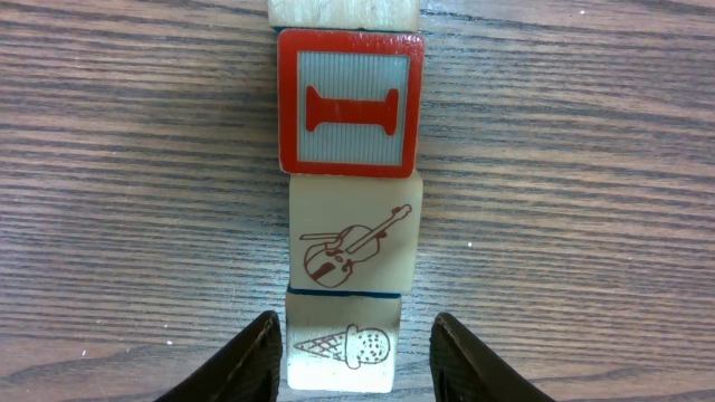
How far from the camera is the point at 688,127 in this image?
0.106 m

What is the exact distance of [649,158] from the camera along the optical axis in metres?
0.109

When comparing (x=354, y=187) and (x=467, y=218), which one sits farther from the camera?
(x=467, y=218)

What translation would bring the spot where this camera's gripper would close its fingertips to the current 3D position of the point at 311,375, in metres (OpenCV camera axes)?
(-0.011, 0.012, 0.001)

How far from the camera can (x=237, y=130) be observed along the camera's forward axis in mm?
107

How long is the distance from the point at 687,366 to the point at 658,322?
0.079ft

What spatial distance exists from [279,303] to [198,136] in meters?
0.061

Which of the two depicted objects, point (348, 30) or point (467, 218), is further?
point (467, 218)

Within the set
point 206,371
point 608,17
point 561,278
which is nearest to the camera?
point 206,371

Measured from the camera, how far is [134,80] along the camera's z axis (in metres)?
0.103

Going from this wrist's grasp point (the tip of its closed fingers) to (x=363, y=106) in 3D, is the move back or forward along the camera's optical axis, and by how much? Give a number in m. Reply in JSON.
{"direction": "back", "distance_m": 0.019}

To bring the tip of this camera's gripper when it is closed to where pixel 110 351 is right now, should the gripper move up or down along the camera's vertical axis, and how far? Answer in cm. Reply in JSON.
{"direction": "down", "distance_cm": 2.1}

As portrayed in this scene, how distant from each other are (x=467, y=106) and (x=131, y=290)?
0.414 feet

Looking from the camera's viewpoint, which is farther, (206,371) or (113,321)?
(113,321)

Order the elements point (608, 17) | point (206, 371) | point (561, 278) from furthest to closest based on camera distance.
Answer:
point (561, 278), point (608, 17), point (206, 371)

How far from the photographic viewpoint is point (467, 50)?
3.95 inches

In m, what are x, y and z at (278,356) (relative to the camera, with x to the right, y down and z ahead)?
(-0.020, 0.041, 0.094)

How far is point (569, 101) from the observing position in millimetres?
104

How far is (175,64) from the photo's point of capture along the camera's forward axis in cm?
10.2

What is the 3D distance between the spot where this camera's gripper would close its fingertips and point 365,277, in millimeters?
17

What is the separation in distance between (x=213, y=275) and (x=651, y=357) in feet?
0.524

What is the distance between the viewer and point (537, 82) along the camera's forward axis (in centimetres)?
10.3

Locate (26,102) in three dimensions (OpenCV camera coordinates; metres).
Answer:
(-0.096, -0.029, 0.105)

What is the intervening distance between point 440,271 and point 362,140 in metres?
0.063

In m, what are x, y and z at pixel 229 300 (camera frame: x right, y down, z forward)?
(-0.043, 0.035, 0.125)

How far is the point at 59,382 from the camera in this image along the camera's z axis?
136mm

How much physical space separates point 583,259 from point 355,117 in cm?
9.5
